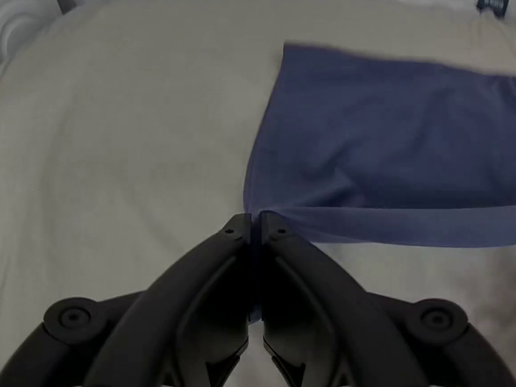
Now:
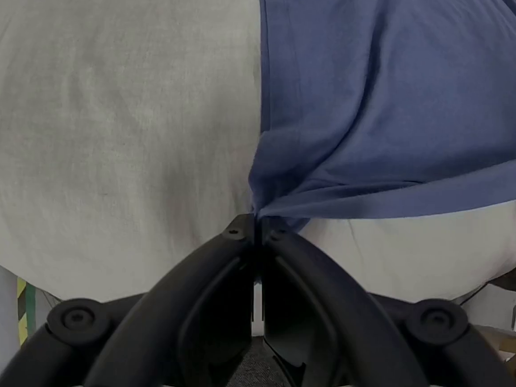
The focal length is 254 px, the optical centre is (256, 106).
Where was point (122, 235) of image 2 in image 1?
out of view
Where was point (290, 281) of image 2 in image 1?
on the gripper
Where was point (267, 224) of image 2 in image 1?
on the gripper
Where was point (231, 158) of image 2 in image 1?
out of view
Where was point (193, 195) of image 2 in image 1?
out of view
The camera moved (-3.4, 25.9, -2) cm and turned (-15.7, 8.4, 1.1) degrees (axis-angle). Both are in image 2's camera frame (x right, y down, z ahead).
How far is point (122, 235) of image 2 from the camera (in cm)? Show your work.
Match in image 1: out of view, so can't triangulate
Depth ≈ 13.6 cm
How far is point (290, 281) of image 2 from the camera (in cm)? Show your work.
Match in image 1: it moves with the camera, so can't triangulate
Depth ≈ 6.7 cm
